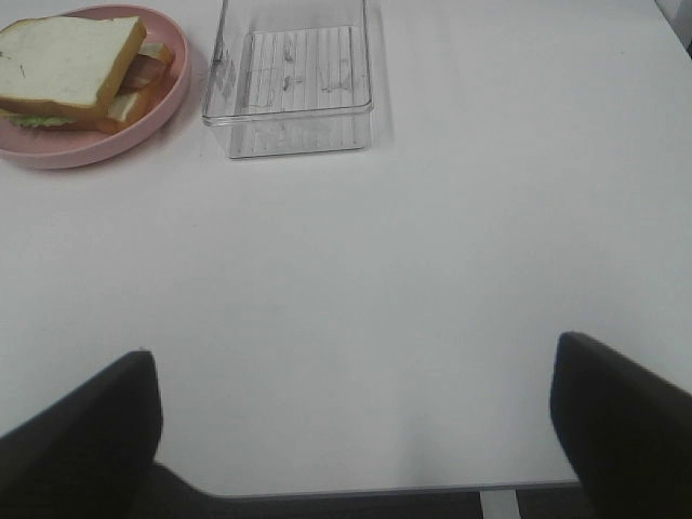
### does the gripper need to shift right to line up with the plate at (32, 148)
no

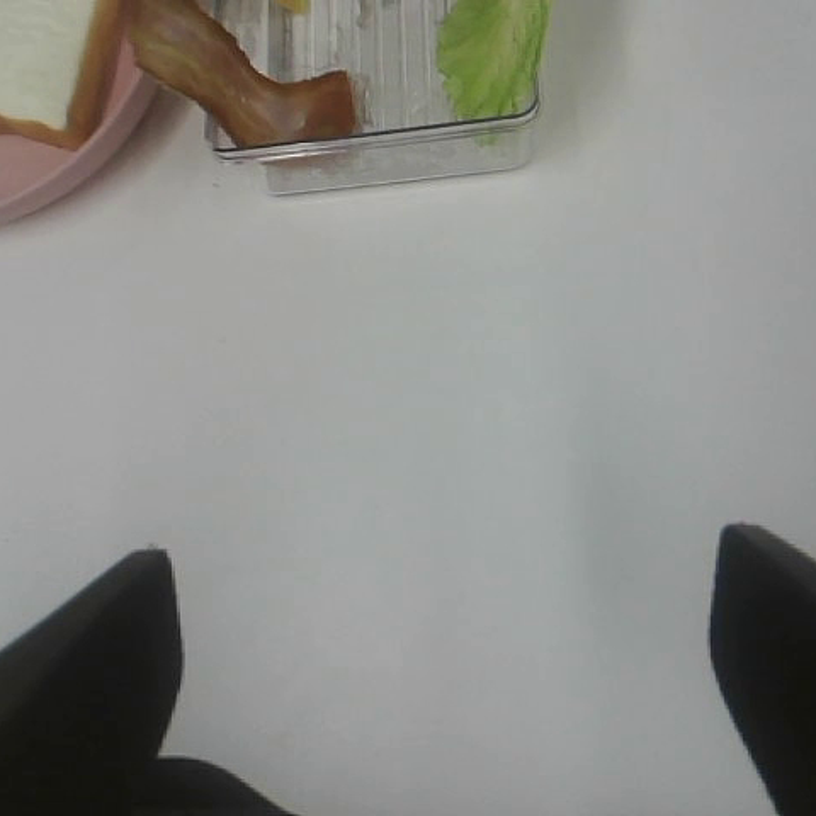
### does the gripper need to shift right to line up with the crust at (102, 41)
no

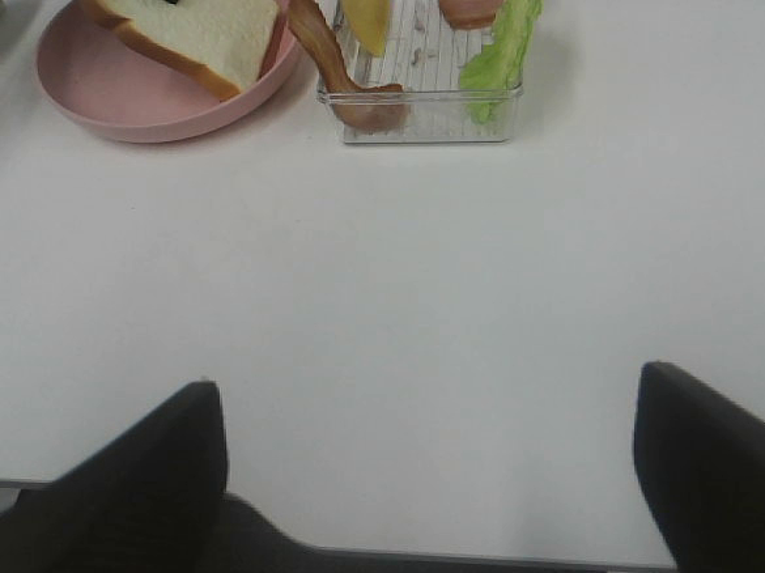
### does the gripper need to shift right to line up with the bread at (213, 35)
no

